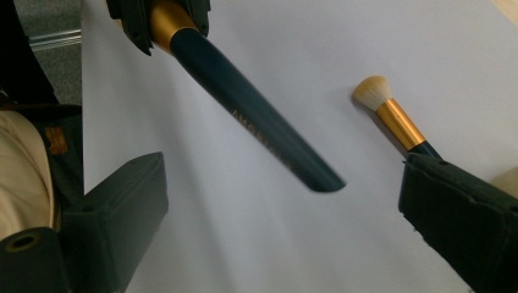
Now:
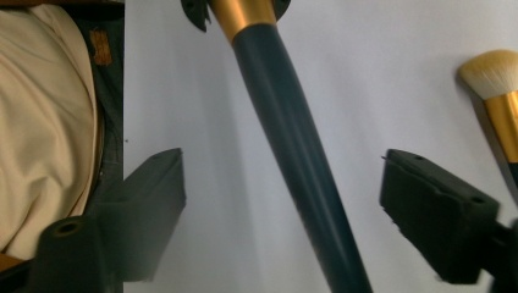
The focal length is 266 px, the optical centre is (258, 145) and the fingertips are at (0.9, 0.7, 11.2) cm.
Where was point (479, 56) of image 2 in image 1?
[360, 83]
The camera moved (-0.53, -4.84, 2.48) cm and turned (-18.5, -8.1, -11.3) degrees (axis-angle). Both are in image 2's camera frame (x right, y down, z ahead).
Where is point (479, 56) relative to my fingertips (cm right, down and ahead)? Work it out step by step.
Match in image 1: (360, 83)
Lens distortion: small
Corrected for the turn = (360, 83) rotated by (18.5, 8.1, 11.3) degrees = (446, 4)
Parallax in y = 4 - 56 = -52 px
Pixels from centre = 4 - 145 = -141 px
Depth = (focal length × move down - pixels from centre × move ahead) / parallax = (266 × (-4.84) - (-141) × 2.48) / (-52) = (-1287.44 - (-349.68)) / (-52) = -937.76 / (-52) = 18.0 cm
Right of the camera ≈ 15.1 cm
Down from the camera ≈ -6.1 cm
Offset = (right, down, depth) - fingertips = (15.1, -6.1, 18.0) - (0.9, 0.7, 11.2) = (14.2, -6.8, 6.8) cm
If I closed now, would that point be between the fingertips? no
